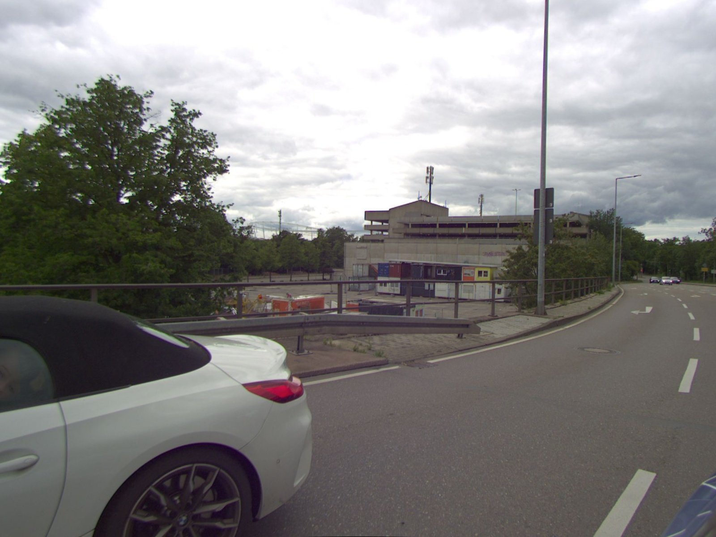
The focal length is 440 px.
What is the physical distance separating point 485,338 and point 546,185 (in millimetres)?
6469

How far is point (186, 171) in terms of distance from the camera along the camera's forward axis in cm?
1876

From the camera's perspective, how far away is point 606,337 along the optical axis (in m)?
10.4

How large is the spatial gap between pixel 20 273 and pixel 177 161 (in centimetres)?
737

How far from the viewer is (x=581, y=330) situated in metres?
11.6

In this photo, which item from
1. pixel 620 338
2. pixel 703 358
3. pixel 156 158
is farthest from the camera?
pixel 156 158

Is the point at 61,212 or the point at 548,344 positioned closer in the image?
the point at 548,344

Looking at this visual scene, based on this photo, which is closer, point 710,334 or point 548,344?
point 548,344

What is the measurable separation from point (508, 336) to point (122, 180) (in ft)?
47.3

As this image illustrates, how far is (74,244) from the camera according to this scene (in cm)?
1512

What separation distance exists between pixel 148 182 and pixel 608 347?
14414 millimetres

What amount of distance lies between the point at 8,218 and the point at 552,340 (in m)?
18.2

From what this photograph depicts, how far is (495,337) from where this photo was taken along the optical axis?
960 centimetres

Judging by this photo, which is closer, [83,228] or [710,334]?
[710,334]

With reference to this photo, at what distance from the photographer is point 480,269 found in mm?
76651

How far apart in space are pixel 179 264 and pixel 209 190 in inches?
126

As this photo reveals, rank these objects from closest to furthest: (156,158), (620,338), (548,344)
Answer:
1. (548,344)
2. (620,338)
3. (156,158)

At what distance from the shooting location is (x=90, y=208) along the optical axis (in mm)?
15296

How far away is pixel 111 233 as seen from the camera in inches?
559

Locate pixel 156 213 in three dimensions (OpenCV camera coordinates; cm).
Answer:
(-834, -220, 1847)

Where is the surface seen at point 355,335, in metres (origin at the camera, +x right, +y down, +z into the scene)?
(-0.05, 1.25, 8.56)

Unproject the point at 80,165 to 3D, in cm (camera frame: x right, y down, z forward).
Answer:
(-1033, -371, 1657)

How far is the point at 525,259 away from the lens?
3079 cm
